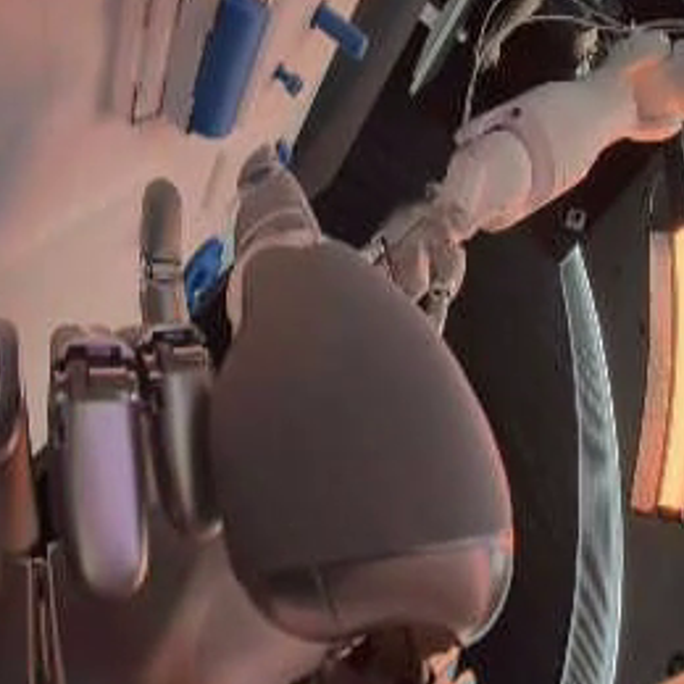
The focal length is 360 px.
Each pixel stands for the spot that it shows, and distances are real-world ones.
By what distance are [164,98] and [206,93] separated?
0.80 inches

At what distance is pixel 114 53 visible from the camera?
9.9cm

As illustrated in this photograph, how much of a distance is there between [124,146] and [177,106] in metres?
0.032

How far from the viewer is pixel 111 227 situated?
16.7cm

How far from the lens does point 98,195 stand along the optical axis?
142 mm

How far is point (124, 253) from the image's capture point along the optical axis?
19.6 centimetres

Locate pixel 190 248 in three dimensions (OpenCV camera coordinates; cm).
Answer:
(-13.7, -6.9, 30.0)

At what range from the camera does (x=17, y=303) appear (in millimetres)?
125

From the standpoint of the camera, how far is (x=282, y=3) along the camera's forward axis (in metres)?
0.176

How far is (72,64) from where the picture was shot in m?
0.084

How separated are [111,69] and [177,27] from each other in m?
0.031

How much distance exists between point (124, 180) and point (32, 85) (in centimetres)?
8.1

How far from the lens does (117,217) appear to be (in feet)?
0.548

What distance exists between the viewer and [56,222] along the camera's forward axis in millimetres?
123

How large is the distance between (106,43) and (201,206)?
174 millimetres

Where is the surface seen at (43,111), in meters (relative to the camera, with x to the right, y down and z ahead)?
(-0.104, -0.067, 0.084)

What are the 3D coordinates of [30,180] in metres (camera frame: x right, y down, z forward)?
(-0.120, -0.051, 0.096)

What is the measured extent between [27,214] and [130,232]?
0.282ft
